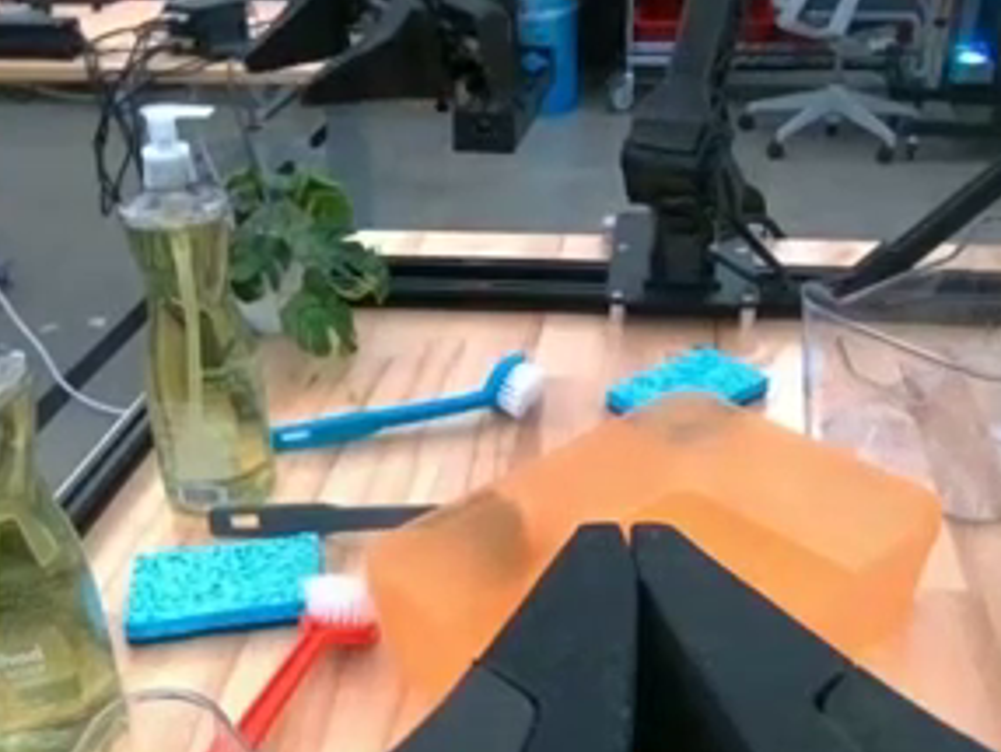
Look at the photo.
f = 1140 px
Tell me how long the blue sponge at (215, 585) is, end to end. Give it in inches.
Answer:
3.8
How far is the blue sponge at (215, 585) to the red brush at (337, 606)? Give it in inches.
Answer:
3.4
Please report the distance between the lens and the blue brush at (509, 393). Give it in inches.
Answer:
31.0
